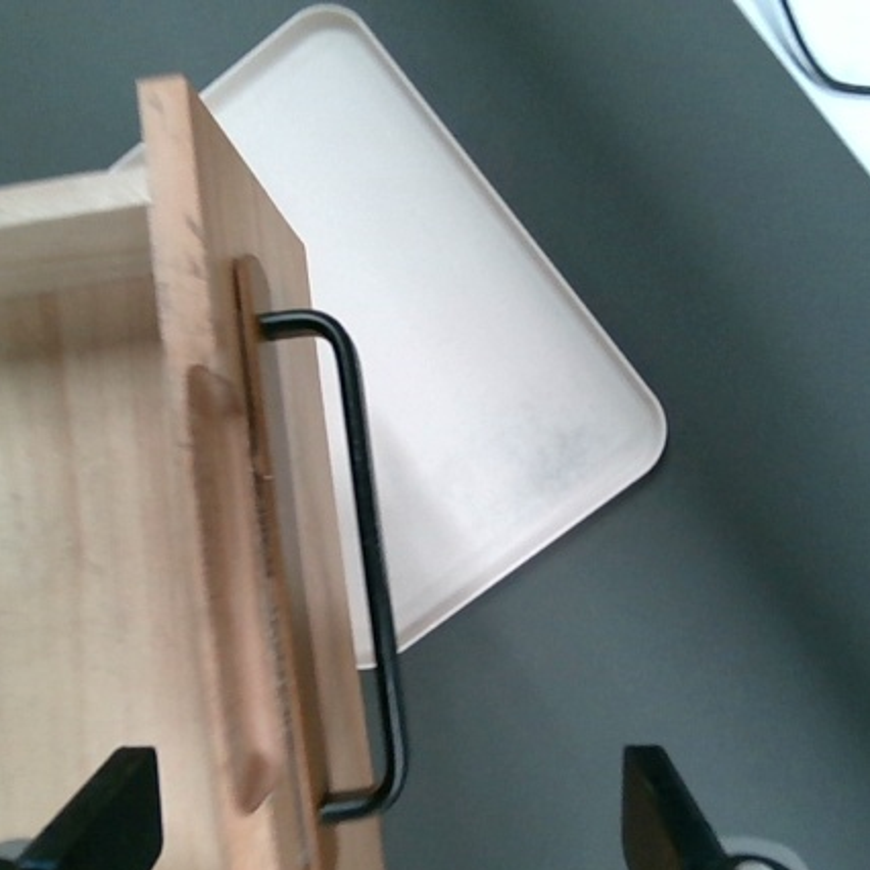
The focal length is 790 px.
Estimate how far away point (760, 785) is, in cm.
48.7
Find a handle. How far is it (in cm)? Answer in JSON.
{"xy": [376, 591], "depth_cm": 26.3}
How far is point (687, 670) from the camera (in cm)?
49.3
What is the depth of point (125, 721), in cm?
31.9
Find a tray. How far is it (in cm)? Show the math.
Location: (485, 348)
Edges: (210, 84), (547, 546)
Apparent span = √((547 − 210)² + (546 − 84)²) = 572 px
True span ≈ 38.6 cm
Depth = focal length × true span / apparent span = 790 × 38.6 / 572 = 53.3 cm
